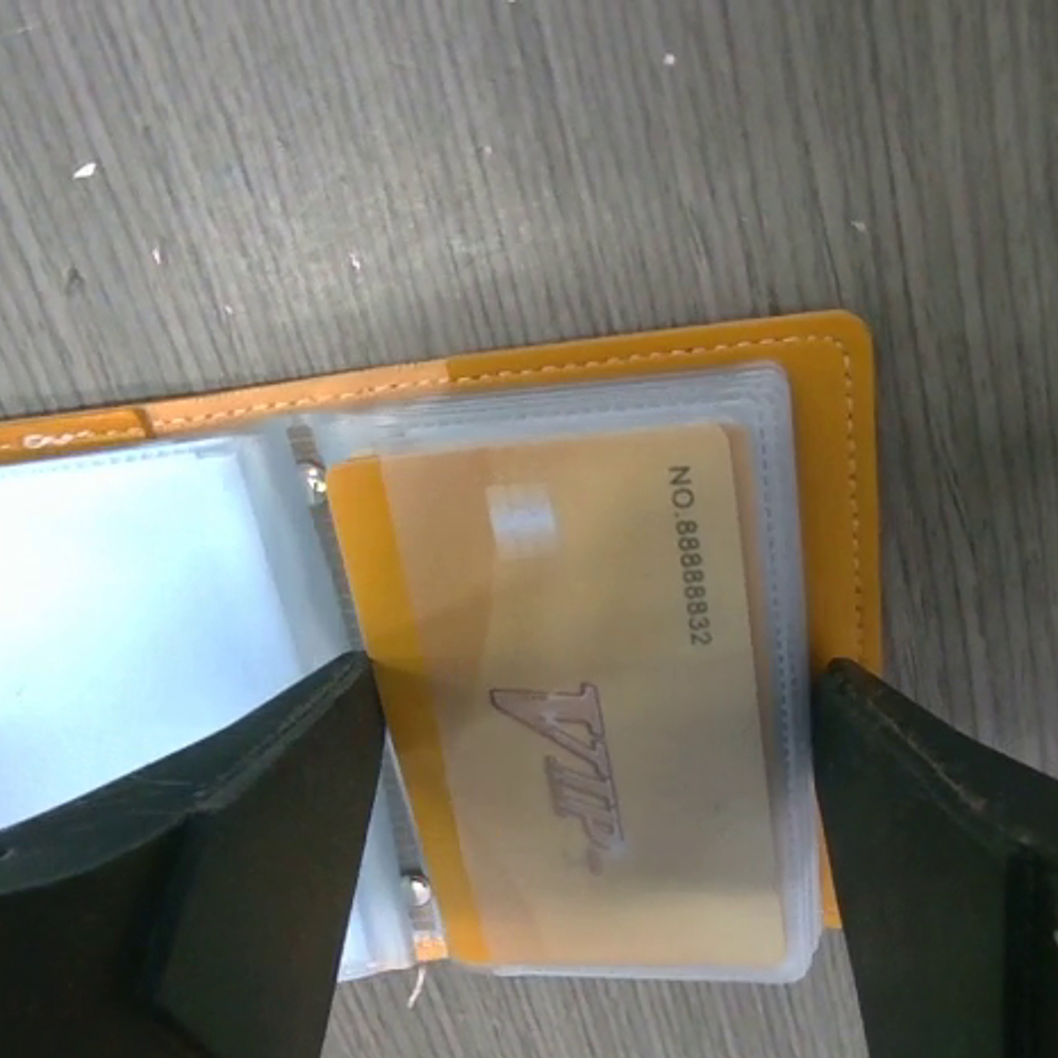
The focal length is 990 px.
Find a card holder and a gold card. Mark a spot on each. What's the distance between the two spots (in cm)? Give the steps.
Card holder: pixel (83, 569), depth ≈ 13.8 cm
Gold card: pixel (547, 551), depth ≈ 12.8 cm
Gap in the image plane ≈ 6.6 cm
Depth gap = 13.8 - 12.8 = 1.0 cm
Straight-line distance = √(gap in the image plane² + depth gap²) = √(6.6² + 1.0²) = 6.7 cm
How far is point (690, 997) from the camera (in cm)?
18.0
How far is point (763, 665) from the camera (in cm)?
13.1
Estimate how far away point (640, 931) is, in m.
0.148
